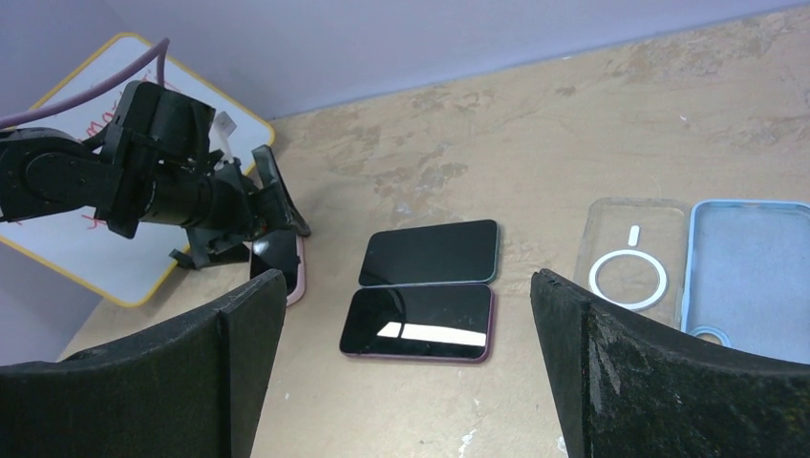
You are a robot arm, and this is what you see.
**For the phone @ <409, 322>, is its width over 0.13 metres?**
No

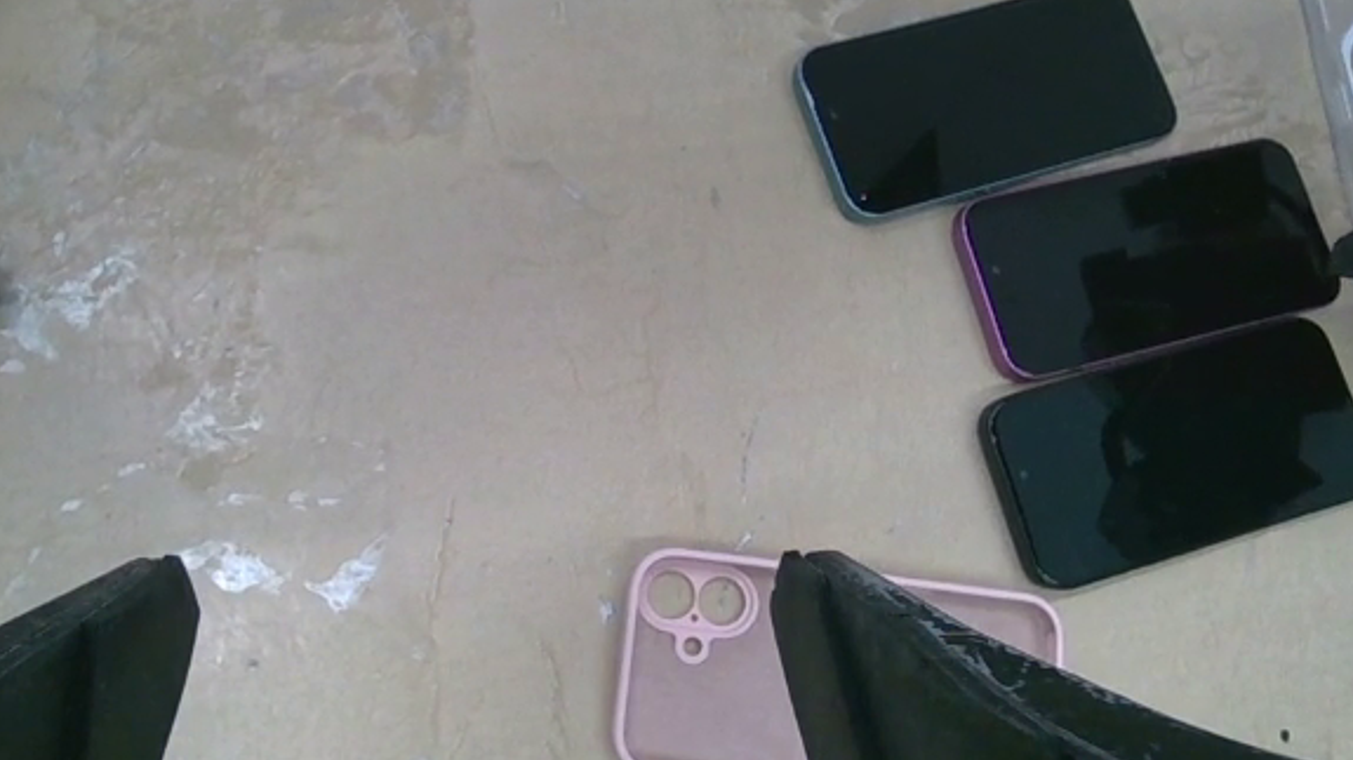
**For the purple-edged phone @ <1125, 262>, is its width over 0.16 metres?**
No

